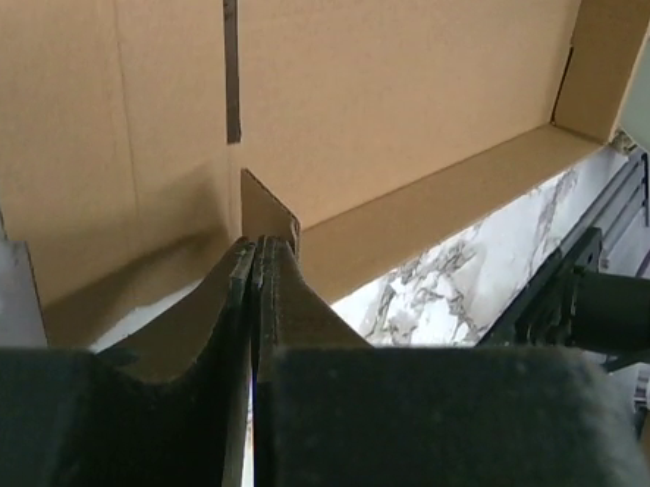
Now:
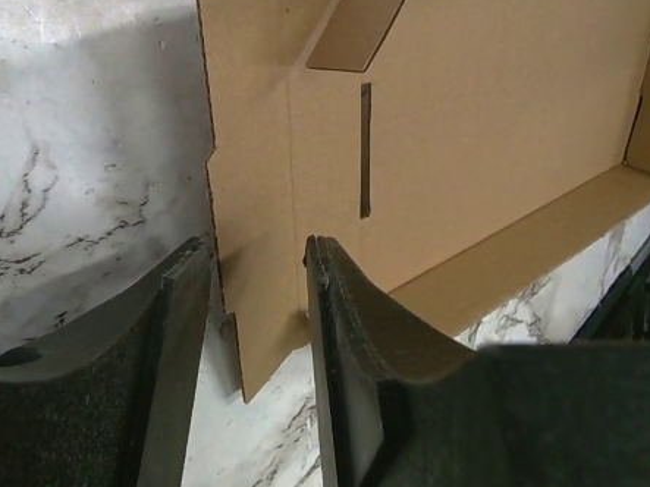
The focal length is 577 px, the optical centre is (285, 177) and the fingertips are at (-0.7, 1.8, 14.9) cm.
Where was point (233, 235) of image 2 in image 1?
[15, 128]
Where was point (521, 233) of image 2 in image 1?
[438, 187]
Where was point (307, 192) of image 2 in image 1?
[146, 96]
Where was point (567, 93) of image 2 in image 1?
[492, 26]
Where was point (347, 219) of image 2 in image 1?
[208, 141]
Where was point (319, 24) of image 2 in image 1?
out of view
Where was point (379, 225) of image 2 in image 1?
[254, 155]
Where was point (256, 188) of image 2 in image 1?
[56, 71]
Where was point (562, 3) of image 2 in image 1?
out of view
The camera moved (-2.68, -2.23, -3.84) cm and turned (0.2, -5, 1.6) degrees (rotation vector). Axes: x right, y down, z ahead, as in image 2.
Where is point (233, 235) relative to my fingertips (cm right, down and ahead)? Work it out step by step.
Same point in image 1: (15, 128)
Lens distortion: small
With the camera's turn undone = (15, 128) rotated by (-0.2, 5, -1.6) degrees = (73, 138)
Shift in x = 73 − 233 = -160 px
Pixels from centre = 73 − 285 = -212 px
Depth = (focal length × move right − pixels from centre × move ahead) ÷ shift = (577 × (-2.68) − (-212) × (-3.84)) ÷ (-160) = (-1546.36 − 814.08) ÷ (-160) = -2360.44 ÷ (-160) = 14.8 cm
Right of the camera = (x − centre x) × depth ÷ focal length = (233 − 285) × 14.8 ÷ 577 = -1.3 cm
Down from the camera = (y − centre y) × depth ÷ focal length = (235 − 177) × 14.8 ÷ 577 = 1.5 cm
Offset = (right, down, depth) − fingertips = (-1.3, 1.5, 14.8) − (-0.7, 1.8, 14.9) = (-0.6, -0.3, -0.1) cm
Between the fingers? yes
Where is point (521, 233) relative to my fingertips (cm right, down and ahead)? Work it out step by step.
Same point in image 1: (438, 187)
Lens distortion: small
With the camera's turn undone = (438, 187) rotated by (-0.2, 5, -1.6) degrees = (494, 184)
Shift in y = 184 − 233 = -49 px
Pixels from centre = 184 − 177 = 7 px
Depth = (focal length × move down − pixels from centre × move ahead) ÷ shift = (577 × (-2.23) − 7 × (-3.84)) ÷ (-49) = (-1286.71 − (-26.88)) ÷ (-49) = -1259.83 ÷ (-49) = 25.7 cm
Right of the camera = (x − centre x) × depth ÷ focal length = (521 − 285) × 25.7 ÷ 577 = 10.5 cm
Down from the camera = (y − centre y) × depth ÷ focal length = (233 − 177) × 25.7 ÷ 577 = 2.5 cm
Offset = (right, down, depth) − fingertips = (10.5, 2.5, 25.7) − (-0.7, 1.8, 14.9) = (11.2, 0.7, 10.8) cm
Between the fingers? no
